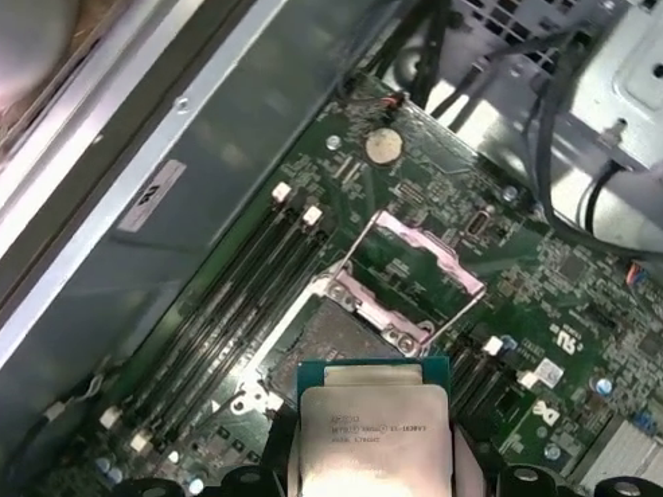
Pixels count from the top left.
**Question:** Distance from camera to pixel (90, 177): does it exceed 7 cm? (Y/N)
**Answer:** Y

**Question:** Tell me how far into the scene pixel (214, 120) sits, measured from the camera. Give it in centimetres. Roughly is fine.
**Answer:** around 19 cm

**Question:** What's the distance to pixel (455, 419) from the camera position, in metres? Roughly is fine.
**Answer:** around 0.15 m

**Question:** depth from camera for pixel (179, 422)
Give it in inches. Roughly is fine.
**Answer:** around 11 in

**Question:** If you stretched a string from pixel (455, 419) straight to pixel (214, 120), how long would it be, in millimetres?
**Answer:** around 126 mm

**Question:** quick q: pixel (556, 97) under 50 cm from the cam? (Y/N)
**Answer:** Y

